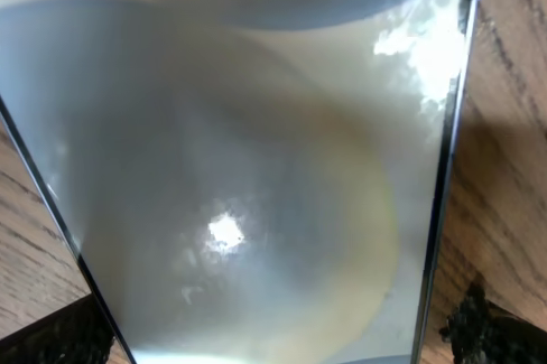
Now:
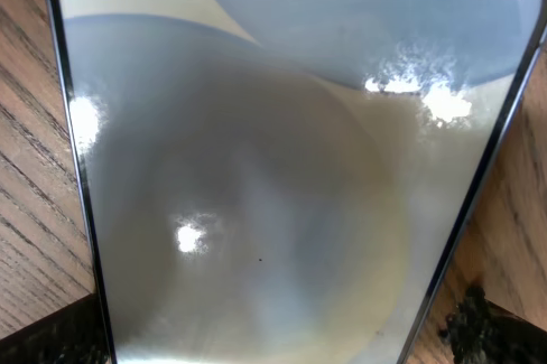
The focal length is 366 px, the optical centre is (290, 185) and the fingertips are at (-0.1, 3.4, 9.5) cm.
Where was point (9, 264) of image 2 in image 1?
[28, 274]
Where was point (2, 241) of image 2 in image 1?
[16, 252]
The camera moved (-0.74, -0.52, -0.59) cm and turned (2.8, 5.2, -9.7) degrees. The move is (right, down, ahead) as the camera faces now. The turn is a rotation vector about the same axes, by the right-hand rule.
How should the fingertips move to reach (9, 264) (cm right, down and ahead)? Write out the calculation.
Match in image 1: (28, 274)
Lens distortion: small
With the camera's turn undone = (28, 274) rotated by (-2.8, -5.2, 9.7) degrees = (-43, 248)
Shift in x = -43 - 9 = -52 px
Pixels from centre = -43 - 290 = -333 px
Depth = (focal length · move right - pixels from centre · move ahead) / shift = (366 · (-0.74) - (-333) · (-0.59)) / (-52) = (-270.84 - 196.47) / (-52) = -467.31 / (-52) = 9.0 cm
Right of the camera = (x - centre x) · depth / focal length = (9 - 290) · 9.0 / 366 = -6.9 cm
Down from the camera = (y - centre y) · depth / focal length = (264 - 185) · 9.0 / 366 = 1.9 cm
From the fingertips = (right, down, depth) - fingertips = (-6.9, 1.9, 9.0) - (-0.1, 3.4, 9.5) = (-6.8, -1.5, -0.5) cm
Between the fingers? no
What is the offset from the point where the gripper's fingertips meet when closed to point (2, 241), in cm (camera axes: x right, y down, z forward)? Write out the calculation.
Match in image 1: (16, 252)
Lens distortion: small
With the camera's turn undone = (16, 252) rotated by (-2.8, -5.2, 9.7) degrees = (-52, 222)
Shift in x = -52 - 2 = -54 px
Pixels from centre = -52 - 290 = -342 px
Depth = (focal length · move right - pixels from centre · move ahead) / shift = (366 · (-0.74) - (-342) · (-0.59)) / (-54) = (-270.84 - 201.78) / (-54) = -472.62 / (-54) = 8.8 cm
Right of the camera = (x - centre x) · depth / focal length = (2 - 290) · 8.8 / 366 = -6.9 cm
Down from the camera = (y - centre y) · depth / focal length = (241 - 185) · 8.8 / 366 = 1.3 cm
From the fingertips = (right, down, depth) - fingertips = (-6.9, 1.3, 8.8) - (-0.1, 3.4, 9.5) = (-6.8, -2.1, -0.7) cm
Between the fingers? no
